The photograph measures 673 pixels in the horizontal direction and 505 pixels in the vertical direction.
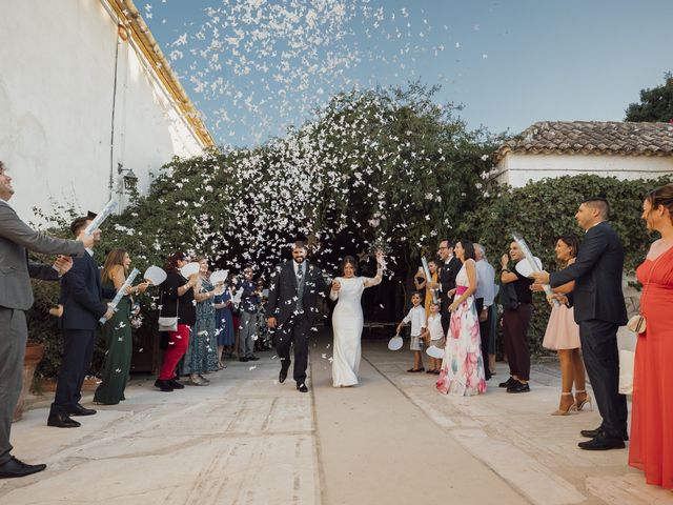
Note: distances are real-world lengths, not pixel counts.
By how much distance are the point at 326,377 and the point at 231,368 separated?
7.22 feet

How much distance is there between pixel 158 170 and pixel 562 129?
30.7 feet

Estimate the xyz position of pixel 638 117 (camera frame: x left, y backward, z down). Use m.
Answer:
(-16.03, -27.92, -7.17)

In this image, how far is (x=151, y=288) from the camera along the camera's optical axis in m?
7.57

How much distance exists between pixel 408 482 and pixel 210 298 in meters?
5.44

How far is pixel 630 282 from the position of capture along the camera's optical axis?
10.7 m

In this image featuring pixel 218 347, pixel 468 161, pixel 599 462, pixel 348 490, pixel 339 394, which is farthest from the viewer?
pixel 468 161

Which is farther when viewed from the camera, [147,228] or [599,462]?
[147,228]

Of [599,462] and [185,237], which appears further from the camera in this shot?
[185,237]

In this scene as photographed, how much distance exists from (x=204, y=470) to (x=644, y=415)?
2.64 meters

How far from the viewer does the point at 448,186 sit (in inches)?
422

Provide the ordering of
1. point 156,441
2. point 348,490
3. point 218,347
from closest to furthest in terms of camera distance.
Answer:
point 348,490, point 156,441, point 218,347

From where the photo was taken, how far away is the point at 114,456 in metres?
3.66

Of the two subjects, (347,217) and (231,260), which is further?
(231,260)

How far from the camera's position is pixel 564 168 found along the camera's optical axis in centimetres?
1099

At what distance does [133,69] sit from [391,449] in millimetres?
10158

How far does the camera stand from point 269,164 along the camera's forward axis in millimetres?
11414

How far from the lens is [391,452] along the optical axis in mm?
3668

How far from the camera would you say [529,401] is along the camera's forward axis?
575 cm

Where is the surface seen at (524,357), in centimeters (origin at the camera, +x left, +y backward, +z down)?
(-225, -632, 126)

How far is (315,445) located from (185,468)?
982 millimetres

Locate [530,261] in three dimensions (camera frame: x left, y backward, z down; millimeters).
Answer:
(-1556, -4223, 72)

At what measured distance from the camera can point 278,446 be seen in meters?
3.84
